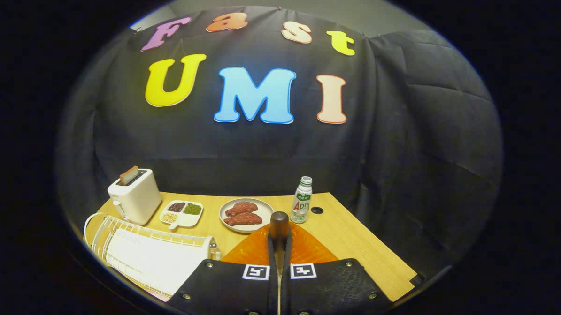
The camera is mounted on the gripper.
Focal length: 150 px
| Euclidean the orange plate @ x=305, y=249–the wooden table @ x=352, y=242 | 17.6 inches |
| larger camera distance the orange plate @ x=305, y=249 or the small white bottle @ x=301, y=200 | the small white bottle |
| closer to viewer the wooden table @ x=352, y=242 vs the dark brown spoon @ x=279, y=221 | the dark brown spoon |
| estimated depth of pixel x=261, y=172 | 28.3 inches |
| pixel x=218, y=182 z-depth | 26.5 inches |
| pixel x=339, y=169 depth | 32.3 inches |
